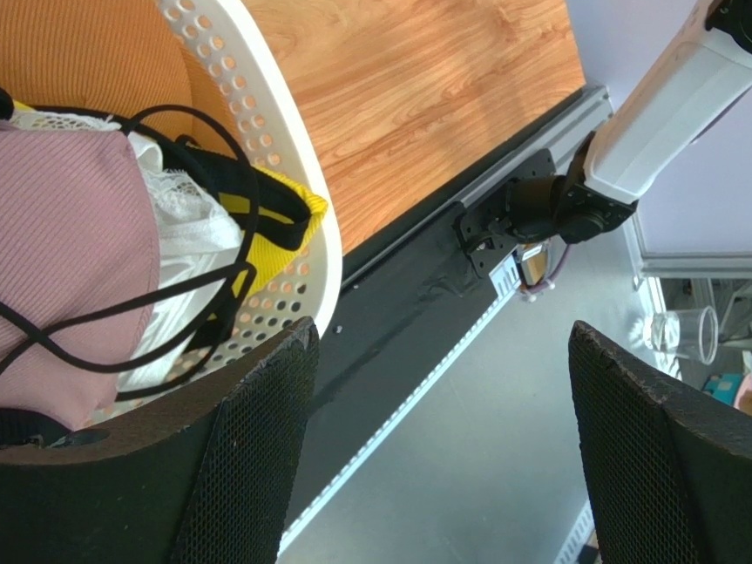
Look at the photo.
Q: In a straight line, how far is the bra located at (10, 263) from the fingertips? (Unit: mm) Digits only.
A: 161
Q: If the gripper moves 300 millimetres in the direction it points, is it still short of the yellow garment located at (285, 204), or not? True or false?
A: False.
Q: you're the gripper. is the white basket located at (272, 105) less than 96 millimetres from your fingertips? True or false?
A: False.
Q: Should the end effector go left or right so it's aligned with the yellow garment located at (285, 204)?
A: left
